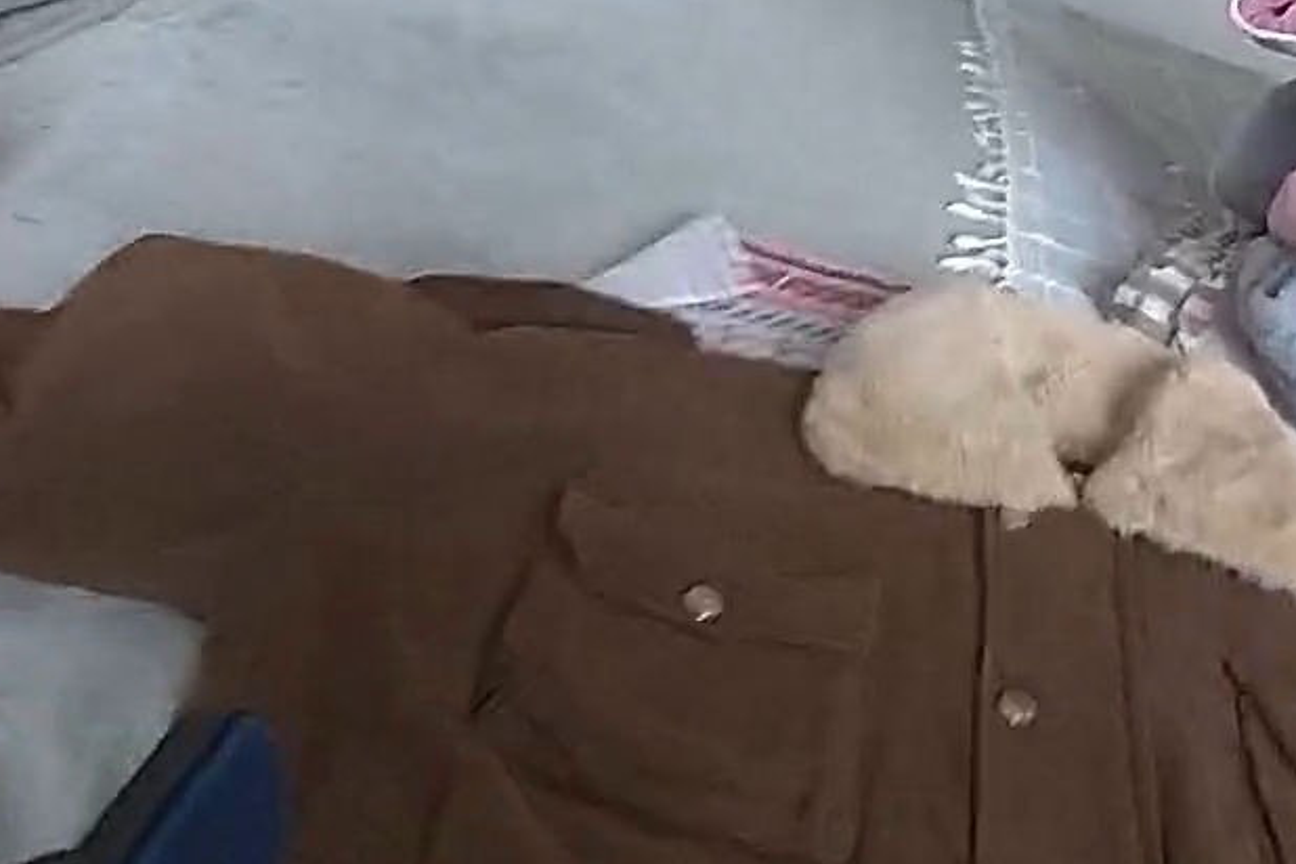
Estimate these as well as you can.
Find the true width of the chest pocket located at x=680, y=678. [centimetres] 12.5 cm
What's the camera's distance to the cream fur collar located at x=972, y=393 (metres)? 0.580 m
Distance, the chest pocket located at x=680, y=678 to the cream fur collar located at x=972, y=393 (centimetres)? 22.3 cm
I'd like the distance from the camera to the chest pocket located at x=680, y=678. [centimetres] 41.1 cm
